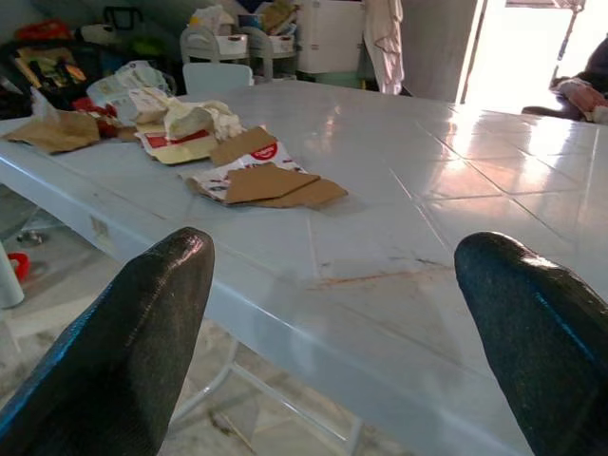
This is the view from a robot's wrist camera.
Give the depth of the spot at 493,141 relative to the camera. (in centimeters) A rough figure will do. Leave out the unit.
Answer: 59
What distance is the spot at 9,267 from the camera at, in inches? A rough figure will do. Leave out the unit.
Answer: 48
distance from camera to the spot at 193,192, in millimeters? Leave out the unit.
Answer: 369
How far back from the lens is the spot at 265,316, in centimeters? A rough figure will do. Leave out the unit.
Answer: 23
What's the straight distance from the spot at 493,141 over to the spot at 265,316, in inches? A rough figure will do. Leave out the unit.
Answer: 20
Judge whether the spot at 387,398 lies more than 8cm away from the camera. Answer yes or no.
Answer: Yes.
